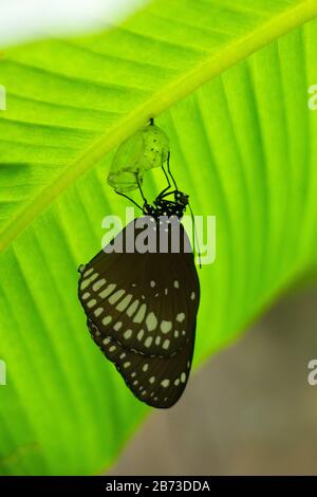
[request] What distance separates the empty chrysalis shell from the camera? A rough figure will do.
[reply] 10 inches
